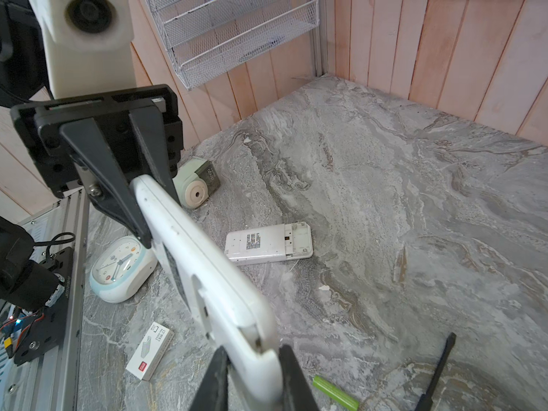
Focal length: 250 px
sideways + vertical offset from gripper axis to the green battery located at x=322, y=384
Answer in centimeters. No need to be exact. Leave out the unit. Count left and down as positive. [-7, 16]
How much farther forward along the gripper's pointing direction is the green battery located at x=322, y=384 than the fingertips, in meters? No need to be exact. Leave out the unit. 0.08
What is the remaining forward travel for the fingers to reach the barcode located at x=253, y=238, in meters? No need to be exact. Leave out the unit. 0.26
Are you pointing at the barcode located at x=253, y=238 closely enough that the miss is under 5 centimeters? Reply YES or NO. NO.
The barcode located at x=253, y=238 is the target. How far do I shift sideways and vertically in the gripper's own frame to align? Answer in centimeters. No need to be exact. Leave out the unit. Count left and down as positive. [-1, 10]
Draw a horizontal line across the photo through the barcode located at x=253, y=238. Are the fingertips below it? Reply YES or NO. YES.
